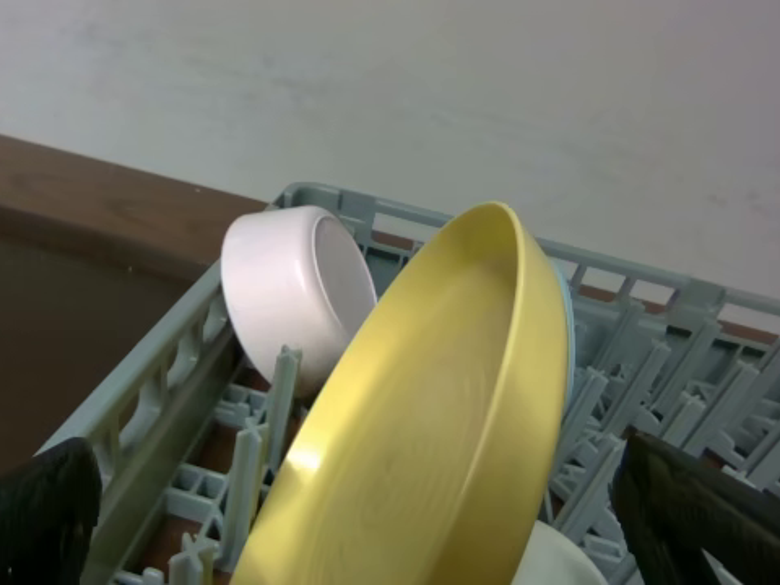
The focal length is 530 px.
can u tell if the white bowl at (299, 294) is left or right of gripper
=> Left.
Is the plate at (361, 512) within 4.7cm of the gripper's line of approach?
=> no
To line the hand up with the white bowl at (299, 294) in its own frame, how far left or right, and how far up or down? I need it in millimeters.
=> Shift 26mm left and 46mm down.
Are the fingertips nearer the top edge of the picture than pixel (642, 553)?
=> Yes.
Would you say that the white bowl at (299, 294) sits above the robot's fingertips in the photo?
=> Yes.
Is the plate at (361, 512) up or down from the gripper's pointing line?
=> You'd move down.
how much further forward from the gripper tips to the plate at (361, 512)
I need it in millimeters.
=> Around 83mm to go.
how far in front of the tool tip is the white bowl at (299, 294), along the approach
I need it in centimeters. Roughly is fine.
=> Around 18cm forward.
